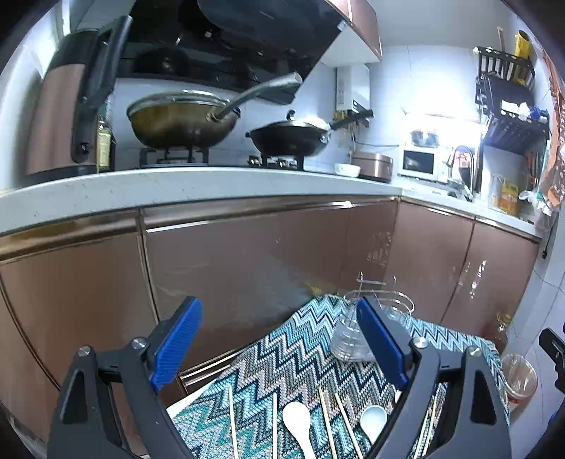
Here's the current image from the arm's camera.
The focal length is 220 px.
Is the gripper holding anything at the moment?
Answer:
No, the gripper's fingers are open and nothing is held between them.
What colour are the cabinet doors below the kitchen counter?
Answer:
The cabinet doors are a glossy brown.
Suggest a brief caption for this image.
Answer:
Robot arms in a small kitchen
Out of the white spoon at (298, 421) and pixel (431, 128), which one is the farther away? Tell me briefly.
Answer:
Pixel (431, 128), by depth.
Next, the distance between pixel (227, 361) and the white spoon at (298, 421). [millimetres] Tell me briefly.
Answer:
That's roughly 233mm.
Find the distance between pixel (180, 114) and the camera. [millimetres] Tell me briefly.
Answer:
Maybe 395mm.
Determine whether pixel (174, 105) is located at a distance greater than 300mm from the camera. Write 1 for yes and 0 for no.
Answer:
1
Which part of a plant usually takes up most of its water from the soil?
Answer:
The roots
